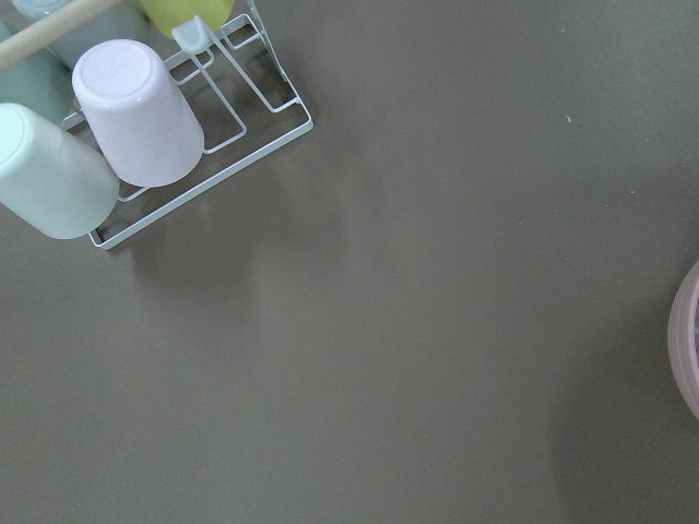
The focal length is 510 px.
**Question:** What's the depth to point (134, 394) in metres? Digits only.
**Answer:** 0.440

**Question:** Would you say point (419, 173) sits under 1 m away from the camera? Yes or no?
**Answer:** Yes.

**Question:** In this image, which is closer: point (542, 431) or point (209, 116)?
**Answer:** point (542, 431)

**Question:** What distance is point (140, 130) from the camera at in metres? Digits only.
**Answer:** 0.331

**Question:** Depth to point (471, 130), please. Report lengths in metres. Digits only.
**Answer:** 0.456

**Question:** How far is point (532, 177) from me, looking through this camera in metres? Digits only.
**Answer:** 0.444

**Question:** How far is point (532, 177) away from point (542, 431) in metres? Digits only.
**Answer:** 0.214

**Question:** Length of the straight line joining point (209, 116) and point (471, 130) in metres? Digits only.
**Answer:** 0.242

